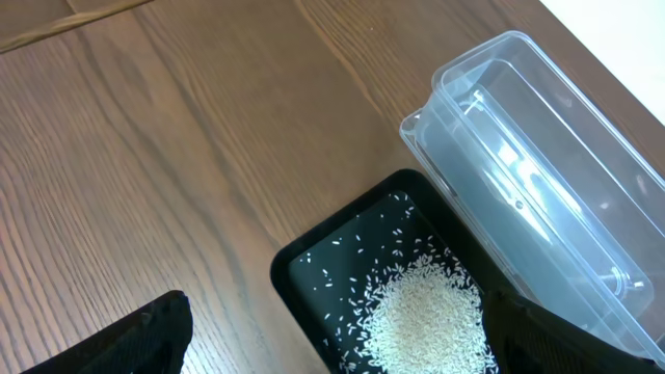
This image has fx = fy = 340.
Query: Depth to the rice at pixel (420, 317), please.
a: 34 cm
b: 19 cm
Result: a
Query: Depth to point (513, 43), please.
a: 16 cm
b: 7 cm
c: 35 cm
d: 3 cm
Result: c
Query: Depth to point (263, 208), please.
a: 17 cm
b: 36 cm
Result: b
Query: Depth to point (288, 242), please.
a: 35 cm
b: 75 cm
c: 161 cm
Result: a
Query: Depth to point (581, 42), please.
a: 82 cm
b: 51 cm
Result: b
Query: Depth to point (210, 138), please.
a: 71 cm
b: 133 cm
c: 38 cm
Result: c
